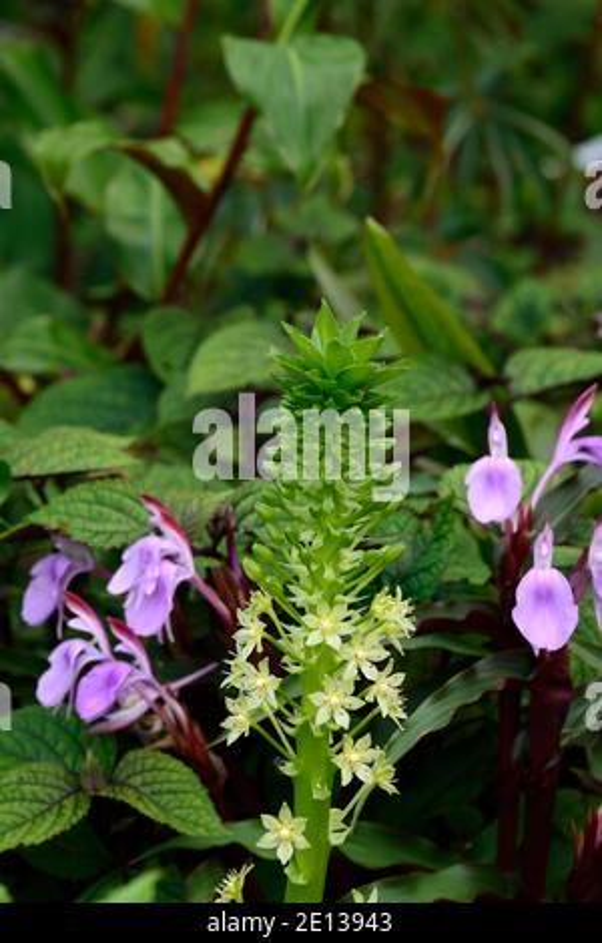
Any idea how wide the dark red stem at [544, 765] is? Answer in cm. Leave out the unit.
1.4
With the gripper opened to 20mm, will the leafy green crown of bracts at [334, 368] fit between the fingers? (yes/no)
No.
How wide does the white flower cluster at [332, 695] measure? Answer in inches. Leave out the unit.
3.1
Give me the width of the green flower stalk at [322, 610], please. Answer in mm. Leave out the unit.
71
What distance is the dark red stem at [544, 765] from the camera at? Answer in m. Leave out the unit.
1.198
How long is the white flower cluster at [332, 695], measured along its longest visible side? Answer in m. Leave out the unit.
0.117
